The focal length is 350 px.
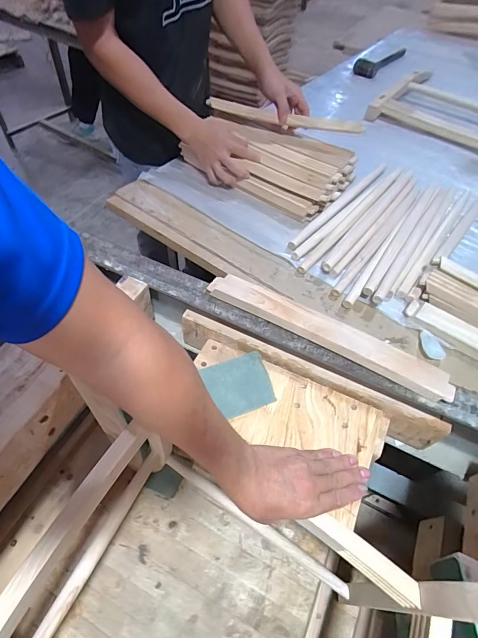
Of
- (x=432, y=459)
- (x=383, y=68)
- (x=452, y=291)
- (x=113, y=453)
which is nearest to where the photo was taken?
(x=113, y=453)

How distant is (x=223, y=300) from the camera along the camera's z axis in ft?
1.942

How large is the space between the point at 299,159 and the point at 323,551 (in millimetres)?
898

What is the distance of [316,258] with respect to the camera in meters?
0.751

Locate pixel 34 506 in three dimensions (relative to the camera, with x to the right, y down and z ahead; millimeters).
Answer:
(-437, 400, 696)

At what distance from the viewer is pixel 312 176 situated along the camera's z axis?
2.682ft

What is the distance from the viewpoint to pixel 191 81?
896 mm

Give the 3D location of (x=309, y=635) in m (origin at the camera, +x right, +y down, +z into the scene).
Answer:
(0.138, 0.617, 0.647)

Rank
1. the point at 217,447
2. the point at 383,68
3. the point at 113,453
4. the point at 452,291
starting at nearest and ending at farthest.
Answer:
the point at 217,447
the point at 113,453
the point at 452,291
the point at 383,68

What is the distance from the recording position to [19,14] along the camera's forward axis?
5.056 ft

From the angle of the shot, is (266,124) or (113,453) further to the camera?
(266,124)

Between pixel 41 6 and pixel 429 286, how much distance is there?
1.826m

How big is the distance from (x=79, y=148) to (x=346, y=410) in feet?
8.297

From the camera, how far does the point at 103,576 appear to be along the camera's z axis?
67.8cm

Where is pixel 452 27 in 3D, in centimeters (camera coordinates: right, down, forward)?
(86.0, -117.4, 160.2)

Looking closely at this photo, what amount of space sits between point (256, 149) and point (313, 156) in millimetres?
138

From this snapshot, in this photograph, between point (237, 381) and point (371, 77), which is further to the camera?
point (371, 77)

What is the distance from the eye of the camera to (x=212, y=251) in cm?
75.8

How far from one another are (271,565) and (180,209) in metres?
0.815

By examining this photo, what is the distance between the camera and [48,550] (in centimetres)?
36.7

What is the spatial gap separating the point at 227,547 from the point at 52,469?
0.427 meters

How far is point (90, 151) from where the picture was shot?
91.38 inches
